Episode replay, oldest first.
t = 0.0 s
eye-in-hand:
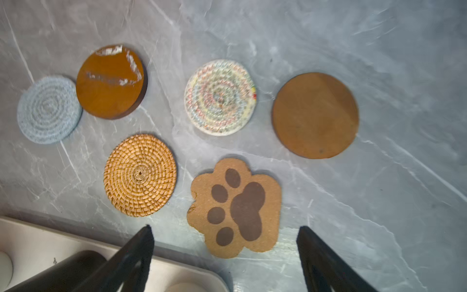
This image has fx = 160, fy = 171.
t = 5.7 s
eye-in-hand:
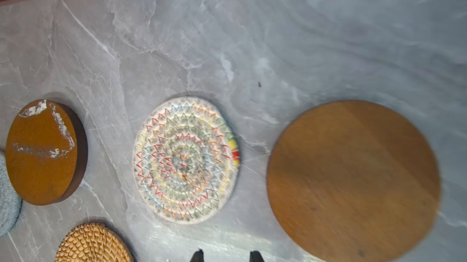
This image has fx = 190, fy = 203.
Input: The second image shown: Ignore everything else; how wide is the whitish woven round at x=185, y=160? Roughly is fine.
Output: Around 4 inches across.
